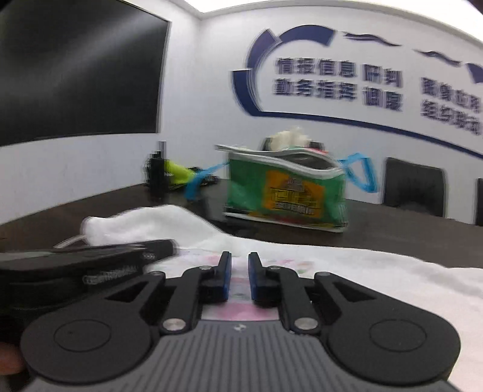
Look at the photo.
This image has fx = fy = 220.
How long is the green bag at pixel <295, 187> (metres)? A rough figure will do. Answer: Maybe 0.25 metres.
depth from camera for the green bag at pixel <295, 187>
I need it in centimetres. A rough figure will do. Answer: Roughly 43 centimetres.
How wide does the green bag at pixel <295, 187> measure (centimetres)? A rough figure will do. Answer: 16 centimetres
